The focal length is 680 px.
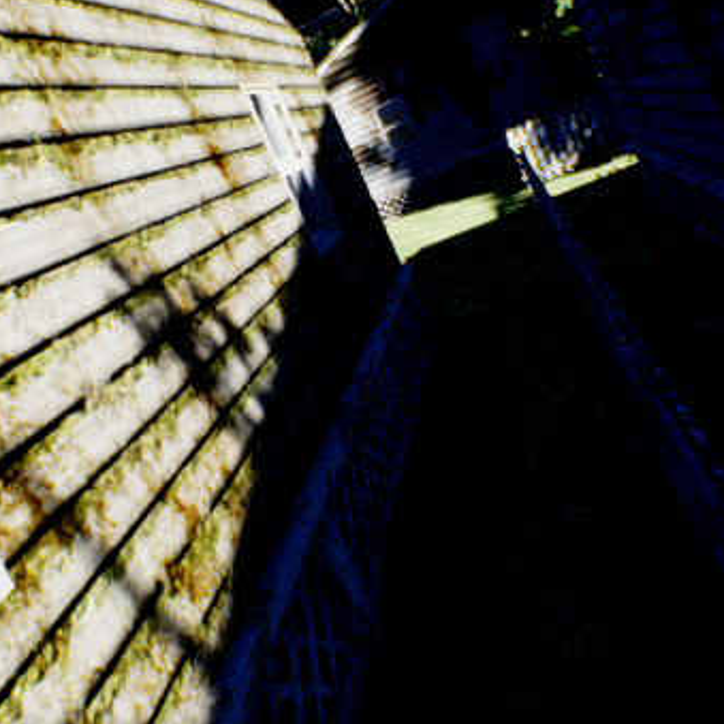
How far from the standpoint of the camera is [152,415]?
9.49 ft

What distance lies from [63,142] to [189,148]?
125 cm

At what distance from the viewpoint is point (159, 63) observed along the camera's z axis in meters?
3.94

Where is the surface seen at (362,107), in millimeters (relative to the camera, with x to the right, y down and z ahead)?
(-24, -8080, 20545)

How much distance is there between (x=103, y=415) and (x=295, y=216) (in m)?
3.20

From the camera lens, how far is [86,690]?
7.24 ft

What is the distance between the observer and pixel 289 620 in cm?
364

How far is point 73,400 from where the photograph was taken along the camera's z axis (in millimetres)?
2466

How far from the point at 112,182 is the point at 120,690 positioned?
2.08 metres

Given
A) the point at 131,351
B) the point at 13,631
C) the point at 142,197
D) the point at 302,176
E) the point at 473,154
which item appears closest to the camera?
the point at 13,631

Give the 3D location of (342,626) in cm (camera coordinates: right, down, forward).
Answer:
(-14, 144, 418)

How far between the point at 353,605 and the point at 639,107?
6.87m

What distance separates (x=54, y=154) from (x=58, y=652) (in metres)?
1.88

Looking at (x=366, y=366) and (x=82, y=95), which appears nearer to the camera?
(x=82, y=95)

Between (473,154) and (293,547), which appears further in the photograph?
(473,154)

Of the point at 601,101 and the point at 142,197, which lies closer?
the point at 142,197

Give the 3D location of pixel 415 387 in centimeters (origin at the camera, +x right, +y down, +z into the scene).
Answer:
(54, 20, 757)

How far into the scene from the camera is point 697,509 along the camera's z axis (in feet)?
12.1

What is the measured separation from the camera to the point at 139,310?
3.01 metres

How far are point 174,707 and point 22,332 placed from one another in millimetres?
1406

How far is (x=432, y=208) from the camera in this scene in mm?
20662

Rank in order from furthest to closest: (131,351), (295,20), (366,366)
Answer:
(295,20), (366,366), (131,351)

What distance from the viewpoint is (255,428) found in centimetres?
372
